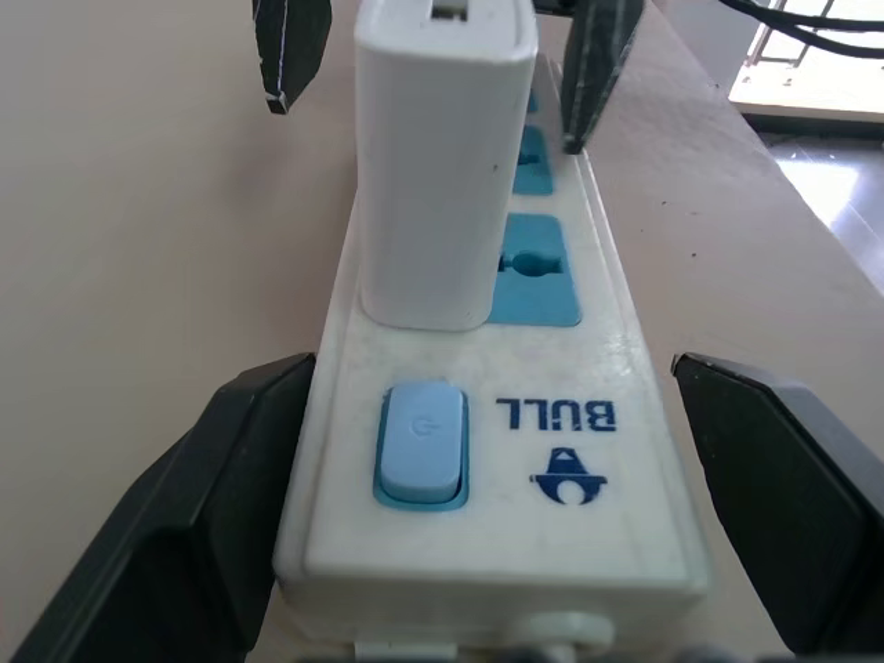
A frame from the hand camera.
Query: To put the light blue switch where the dark blue printed logo is, should it go right or left in the photo?
Result: right
Query: Could you check if the small white stubby plastic charger is to the left or right of the light blue switch in this image?
Result: right
